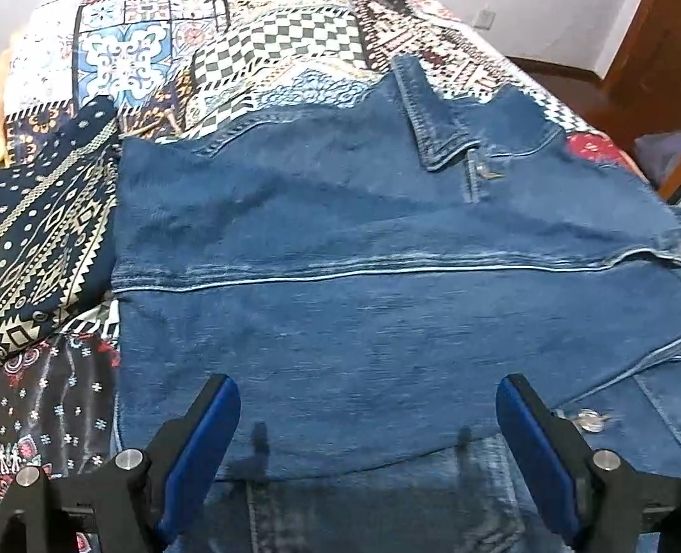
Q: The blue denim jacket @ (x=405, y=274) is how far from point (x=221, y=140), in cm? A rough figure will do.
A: Roughly 15 centimeters.
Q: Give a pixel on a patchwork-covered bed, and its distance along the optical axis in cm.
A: (x=214, y=38), 39 centimeters
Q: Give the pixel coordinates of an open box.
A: I can't find the open box in this picture.
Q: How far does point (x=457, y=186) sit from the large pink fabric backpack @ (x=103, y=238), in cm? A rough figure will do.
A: I can't see the large pink fabric backpack here.
